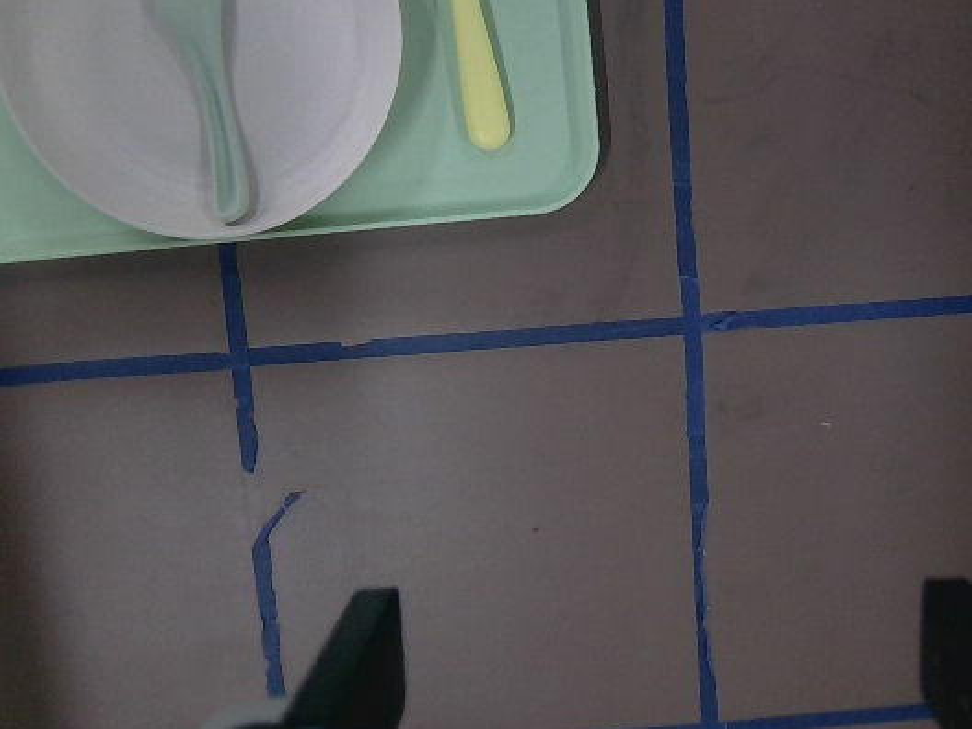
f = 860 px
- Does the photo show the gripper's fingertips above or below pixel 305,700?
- above
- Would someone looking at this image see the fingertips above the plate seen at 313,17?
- no
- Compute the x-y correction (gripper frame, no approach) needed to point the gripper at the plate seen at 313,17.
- 15.7 centimetres to the left, 17.0 centimetres up
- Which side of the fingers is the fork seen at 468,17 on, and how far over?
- 7.8 centimetres to the left
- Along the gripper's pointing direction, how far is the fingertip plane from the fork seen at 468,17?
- 29.4 centimetres
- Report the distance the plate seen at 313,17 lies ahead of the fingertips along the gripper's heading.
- 29.3 centimetres
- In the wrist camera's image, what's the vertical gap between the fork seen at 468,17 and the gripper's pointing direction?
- 17.0 centimetres up
